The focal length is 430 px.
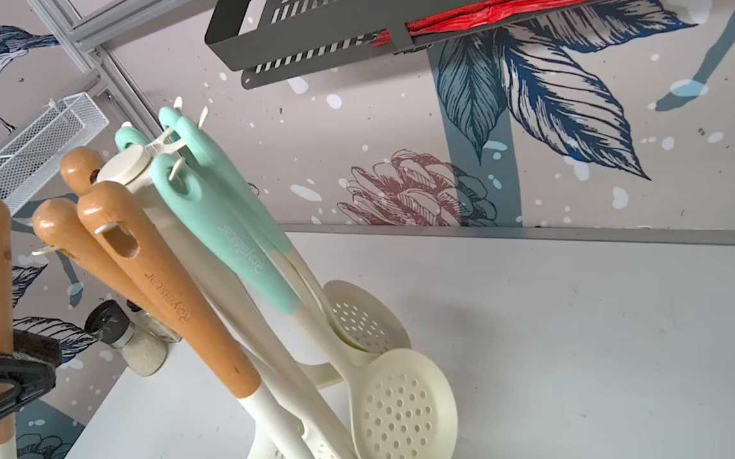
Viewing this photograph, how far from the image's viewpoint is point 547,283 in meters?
0.557

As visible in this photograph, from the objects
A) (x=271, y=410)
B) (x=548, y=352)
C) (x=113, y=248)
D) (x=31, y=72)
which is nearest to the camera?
(x=113, y=248)

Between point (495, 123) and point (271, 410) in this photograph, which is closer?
point (271, 410)

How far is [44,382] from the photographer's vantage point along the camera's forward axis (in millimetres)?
192

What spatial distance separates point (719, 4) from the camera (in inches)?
17.52

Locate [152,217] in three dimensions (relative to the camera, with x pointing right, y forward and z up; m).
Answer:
(-0.096, 0.180, 0.005)

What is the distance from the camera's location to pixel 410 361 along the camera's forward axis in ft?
1.122

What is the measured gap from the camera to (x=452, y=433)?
338 millimetres

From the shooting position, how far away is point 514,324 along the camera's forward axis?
53.2 cm

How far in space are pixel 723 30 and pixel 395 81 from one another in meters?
0.321

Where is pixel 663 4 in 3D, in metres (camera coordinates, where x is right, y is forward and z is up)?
(0.269, 0.458, 0.191)

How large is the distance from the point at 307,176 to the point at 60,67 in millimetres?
446

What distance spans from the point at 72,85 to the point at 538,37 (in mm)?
696

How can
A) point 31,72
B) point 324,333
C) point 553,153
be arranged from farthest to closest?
point 31,72 → point 553,153 → point 324,333

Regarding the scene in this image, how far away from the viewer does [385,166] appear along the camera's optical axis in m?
0.695

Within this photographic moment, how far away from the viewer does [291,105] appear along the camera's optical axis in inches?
26.82

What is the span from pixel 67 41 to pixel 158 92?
6.08 inches

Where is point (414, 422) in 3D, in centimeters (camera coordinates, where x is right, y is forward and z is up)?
(3.6, 33.6, -14.2)

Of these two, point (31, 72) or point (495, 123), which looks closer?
point (495, 123)

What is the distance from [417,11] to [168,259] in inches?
10.16

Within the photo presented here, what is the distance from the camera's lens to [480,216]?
2.244 feet

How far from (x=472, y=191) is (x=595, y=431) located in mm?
336

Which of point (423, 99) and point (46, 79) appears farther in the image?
point (46, 79)
